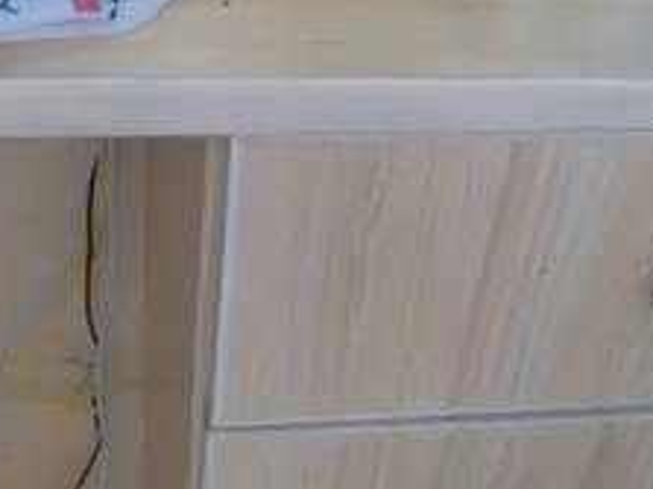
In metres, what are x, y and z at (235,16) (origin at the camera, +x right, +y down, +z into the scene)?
(-0.031, -0.074, 0.309)

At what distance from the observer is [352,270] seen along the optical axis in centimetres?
33.8

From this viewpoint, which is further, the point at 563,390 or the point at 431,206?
the point at 563,390

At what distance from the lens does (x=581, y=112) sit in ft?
1.016

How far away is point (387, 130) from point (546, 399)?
6.32 inches

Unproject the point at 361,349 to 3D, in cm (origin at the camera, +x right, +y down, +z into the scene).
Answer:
(1.2, 4.0, 36.4)

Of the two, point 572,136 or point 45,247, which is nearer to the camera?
point 572,136

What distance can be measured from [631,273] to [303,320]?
123mm

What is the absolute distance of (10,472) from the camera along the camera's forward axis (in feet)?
3.240

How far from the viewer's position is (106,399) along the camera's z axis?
933 mm

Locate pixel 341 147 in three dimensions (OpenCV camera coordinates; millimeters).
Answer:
(3, -30, 303)

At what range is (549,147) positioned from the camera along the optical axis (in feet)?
1.042

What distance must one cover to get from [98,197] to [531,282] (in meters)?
0.505

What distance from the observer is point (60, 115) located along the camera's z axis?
0.277 m

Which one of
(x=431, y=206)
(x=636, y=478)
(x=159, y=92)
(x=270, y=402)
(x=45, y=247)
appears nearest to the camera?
(x=159, y=92)

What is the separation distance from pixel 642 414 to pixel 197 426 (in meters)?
0.192

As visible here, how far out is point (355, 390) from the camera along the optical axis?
0.379m

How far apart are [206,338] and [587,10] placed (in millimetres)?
179

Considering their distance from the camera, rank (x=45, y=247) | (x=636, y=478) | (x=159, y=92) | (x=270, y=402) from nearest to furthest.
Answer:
1. (x=159, y=92)
2. (x=270, y=402)
3. (x=636, y=478)
4. (x=45, y=247)

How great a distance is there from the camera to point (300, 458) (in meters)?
0.400

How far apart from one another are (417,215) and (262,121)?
68mm

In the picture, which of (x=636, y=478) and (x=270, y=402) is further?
(x=636, y=478)

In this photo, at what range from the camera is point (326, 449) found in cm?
40.0
